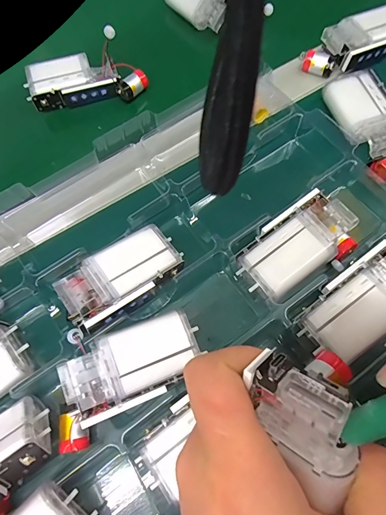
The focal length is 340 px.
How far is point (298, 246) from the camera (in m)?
0.222
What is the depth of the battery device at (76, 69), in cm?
31.3
